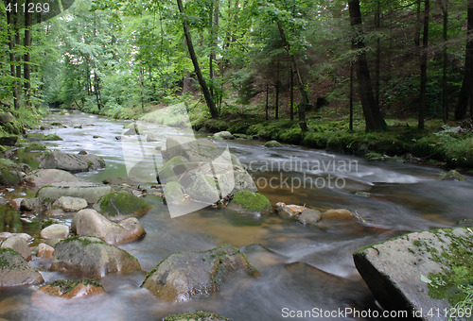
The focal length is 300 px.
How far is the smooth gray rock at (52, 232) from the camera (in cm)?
405.9
